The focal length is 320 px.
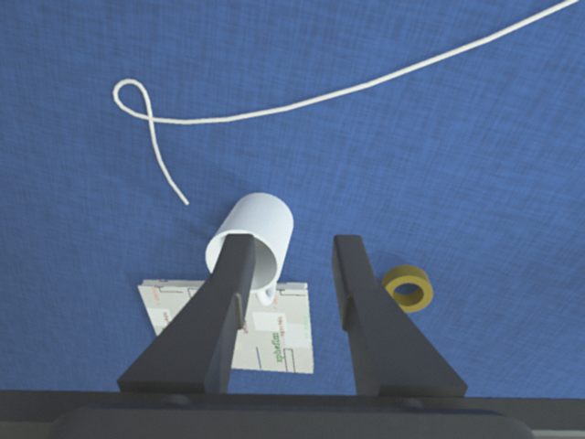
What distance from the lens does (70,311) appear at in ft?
1.488

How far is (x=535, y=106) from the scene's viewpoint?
255 millimetres

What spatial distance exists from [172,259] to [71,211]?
0.414ft

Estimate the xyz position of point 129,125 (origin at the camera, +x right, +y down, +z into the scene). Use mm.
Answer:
(-159, -91, 310)

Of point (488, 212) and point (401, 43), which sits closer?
point (401, 43)

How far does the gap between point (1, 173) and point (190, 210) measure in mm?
221

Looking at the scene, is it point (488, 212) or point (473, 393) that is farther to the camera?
point (473, 393)

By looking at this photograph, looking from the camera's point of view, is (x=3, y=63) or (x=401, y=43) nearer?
(x=401, y=43)

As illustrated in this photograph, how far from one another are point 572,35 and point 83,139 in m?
0.430

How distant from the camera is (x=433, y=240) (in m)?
0.323

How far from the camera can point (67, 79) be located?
0.297 m

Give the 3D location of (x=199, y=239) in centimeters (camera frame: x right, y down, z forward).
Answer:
(-10.6, 2.2, 36.3)

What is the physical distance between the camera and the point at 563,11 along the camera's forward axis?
0.740ft

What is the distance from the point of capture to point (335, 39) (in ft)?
0.829

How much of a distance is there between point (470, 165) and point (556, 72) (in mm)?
87

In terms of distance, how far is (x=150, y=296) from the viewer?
0.399 metres

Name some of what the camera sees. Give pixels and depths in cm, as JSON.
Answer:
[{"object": "mug", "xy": [265, 226], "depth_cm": 27.3}, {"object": "book", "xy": [263, 330], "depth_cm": 40.0}]

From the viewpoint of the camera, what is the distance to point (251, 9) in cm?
25.1
